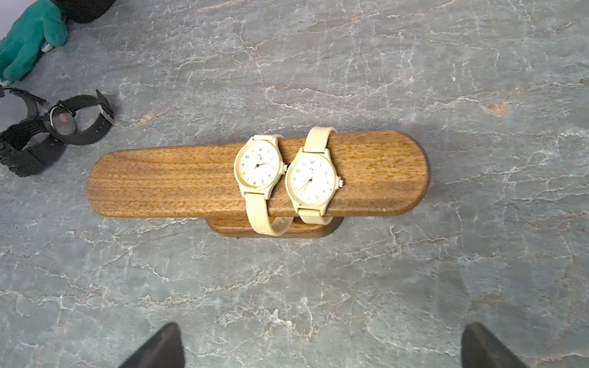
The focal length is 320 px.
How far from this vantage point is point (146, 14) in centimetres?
48.8

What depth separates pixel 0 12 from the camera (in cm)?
61.7

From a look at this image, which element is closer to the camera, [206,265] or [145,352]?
[145,352]

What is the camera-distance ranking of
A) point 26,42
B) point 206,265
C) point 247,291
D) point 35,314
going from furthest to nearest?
point 26,42 → point 35,314 → point 206,265 → point 247,291

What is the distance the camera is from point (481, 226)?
0.764ft

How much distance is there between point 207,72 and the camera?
395mm

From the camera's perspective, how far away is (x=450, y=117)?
0.890ft

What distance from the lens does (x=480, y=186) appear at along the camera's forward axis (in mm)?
243

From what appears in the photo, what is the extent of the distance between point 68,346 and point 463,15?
47.7 cm

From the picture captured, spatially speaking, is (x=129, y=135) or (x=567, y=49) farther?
(x=129, y=135)

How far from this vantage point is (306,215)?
0.642 ft

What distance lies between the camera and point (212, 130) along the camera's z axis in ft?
1.166

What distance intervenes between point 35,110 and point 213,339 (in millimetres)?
408

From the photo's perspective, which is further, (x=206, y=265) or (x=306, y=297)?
(x=206, y=265)

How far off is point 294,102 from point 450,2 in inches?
7.54

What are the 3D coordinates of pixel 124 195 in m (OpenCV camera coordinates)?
(-0.126, 0.007, 0.251)

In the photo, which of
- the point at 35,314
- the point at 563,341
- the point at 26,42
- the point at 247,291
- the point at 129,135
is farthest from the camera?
the point at 26,42

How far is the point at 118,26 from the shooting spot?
19.61 inches

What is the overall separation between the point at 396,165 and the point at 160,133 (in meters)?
0.293

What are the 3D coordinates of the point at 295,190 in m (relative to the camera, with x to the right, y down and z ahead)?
(0.001, 0.003, 0.196)

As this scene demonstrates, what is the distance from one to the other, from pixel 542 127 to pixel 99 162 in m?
0.354

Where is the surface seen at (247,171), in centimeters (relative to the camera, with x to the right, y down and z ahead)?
(-3.0, -0.8, 20.9)

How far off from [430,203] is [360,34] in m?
0.194
